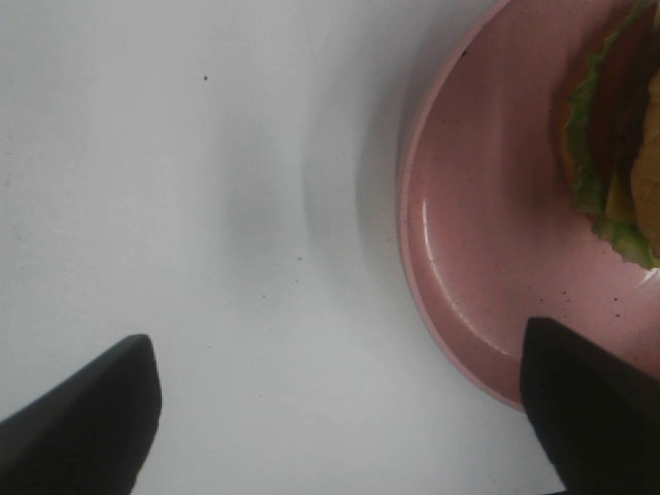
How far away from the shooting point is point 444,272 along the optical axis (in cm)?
24.1

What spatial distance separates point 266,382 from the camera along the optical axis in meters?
0.24

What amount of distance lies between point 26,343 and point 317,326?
120mm

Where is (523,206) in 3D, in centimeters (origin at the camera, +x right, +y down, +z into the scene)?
(9.1, -1.1, 24.3)

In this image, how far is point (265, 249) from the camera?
22.5 cm

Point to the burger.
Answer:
(619, 155)

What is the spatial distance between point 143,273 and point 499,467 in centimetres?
20.2

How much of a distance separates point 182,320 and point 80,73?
0.349 ft

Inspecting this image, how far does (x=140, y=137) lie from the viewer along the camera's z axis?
20.8 cm

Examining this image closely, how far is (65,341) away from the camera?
216mm

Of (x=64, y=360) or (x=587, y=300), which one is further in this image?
(x=587, y=300)

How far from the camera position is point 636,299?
26.2 cm

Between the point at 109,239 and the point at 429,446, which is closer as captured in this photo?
the point at 109,239

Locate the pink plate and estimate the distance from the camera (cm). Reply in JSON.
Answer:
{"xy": [485, 237], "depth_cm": 24.2}

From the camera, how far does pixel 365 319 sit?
240mm

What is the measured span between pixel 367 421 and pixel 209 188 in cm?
13.3

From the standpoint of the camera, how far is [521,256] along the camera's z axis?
247 mm

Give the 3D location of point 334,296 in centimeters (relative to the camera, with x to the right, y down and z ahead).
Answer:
(0.2, 3.1, 23.5)
